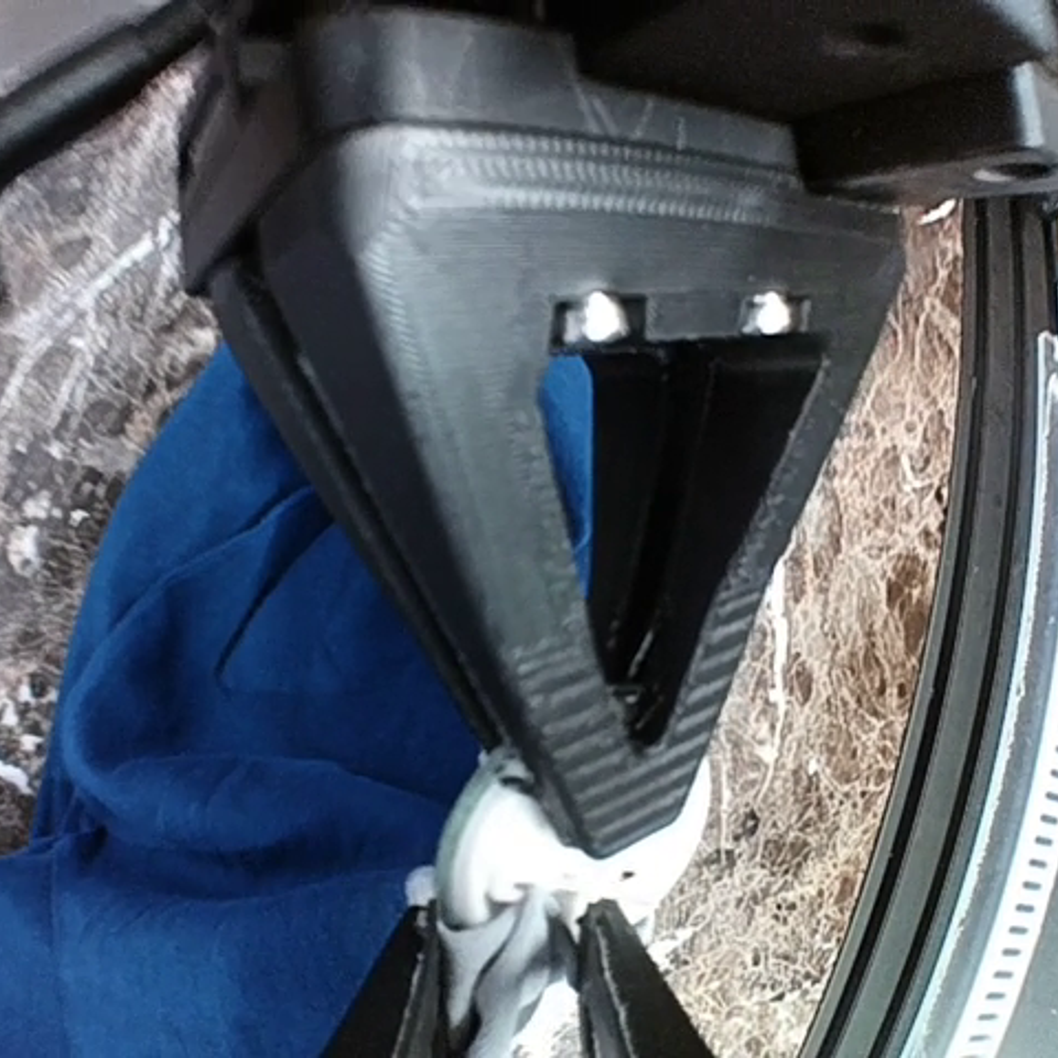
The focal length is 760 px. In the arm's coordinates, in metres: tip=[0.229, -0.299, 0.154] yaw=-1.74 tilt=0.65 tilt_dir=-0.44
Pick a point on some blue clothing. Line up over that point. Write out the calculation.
Blue clothing: pixel (252, 706)
Spot straight below the gripper: (513, 933)
Error right in the image: about -0.050 m
Error up in the image: about 0.029 m
Image right, in the arm's axes = (cos(yaw), sin(yaw)) = (cos(-1.74), sin(-1.74)) = (-0.168, -0.986)
Image up, in the arm's axes = (-sin(yaw), cos(yaw)) = (0.986, -0.168)
Move = error right * image right + error up * image up = -0.050 * (-0.168, -0.986) + 0.029 * (0.986, -0.168) = (0.037, 0.044) m
New position = tip + move = (0.229, -0.299) + (0.037, 0.044) = (0.266, -0.255) m
Distance to move = sqrt(0.037^2 + 0.044^2) = 0.057 m
Lined up to begin with (within 0.02 m)? 0.057 >= 0.02, so no
